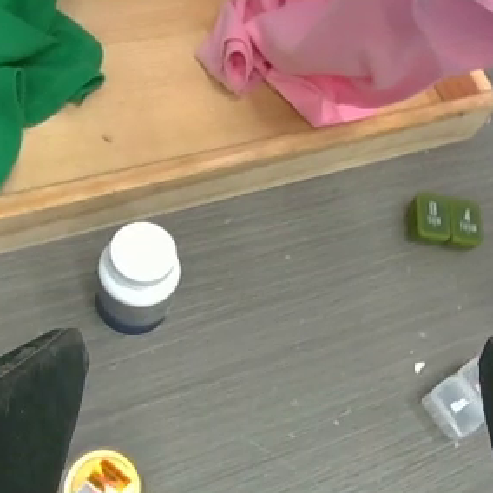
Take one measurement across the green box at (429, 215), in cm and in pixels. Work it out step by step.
Actual size ≈ 4.2 cm
Endpoints: (429, 193), (429, 242)
Apparent size = 242 - 193 = 49 px
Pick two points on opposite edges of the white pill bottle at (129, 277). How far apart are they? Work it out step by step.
Actual size ≈ 4.7 cm
Endpoints: (99, 276), (179, 280)
Apparent size = √((179 - 99)² + (280 - 276)²) = 80 px
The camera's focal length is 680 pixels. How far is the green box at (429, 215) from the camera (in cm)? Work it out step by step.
Distance from the camera = focal length · actual size / apparent size = 680 · 4.2 / 49 = 58.3 cm
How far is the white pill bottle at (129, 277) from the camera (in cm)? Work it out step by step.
Distance from the camera = focal length · actual size / apparent size = 680 · 4.7 / 80 = 40.0 cm
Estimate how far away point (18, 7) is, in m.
0.488
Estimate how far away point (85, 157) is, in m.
0.505
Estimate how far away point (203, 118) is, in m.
0.550
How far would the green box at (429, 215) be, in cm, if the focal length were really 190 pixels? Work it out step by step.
Distance from the camera = focal length · actual size / apparent size = 190 · 4.2 / 49 = 16.3 cm
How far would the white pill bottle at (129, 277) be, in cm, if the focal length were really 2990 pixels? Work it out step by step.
Distance from the camera = focal length · actual size / apparent size = 2990 · 4.7 / 80 = 175.7 cm
